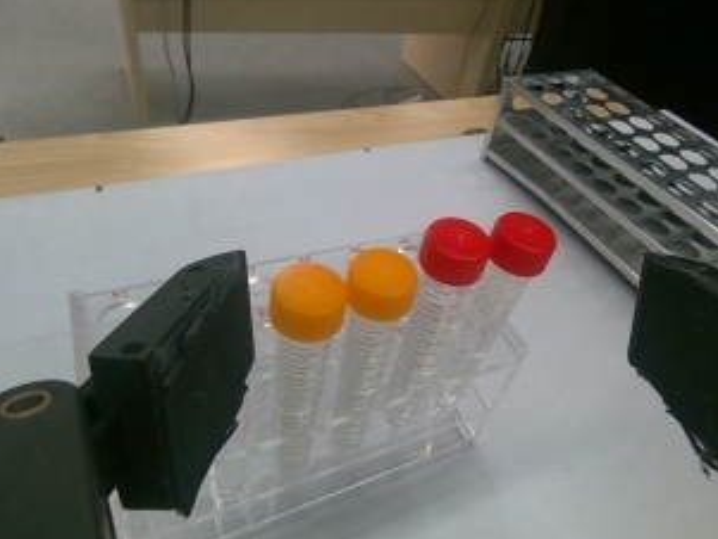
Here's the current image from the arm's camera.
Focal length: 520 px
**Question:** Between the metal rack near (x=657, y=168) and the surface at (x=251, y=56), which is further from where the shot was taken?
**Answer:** The surface at (x=251, y=56)

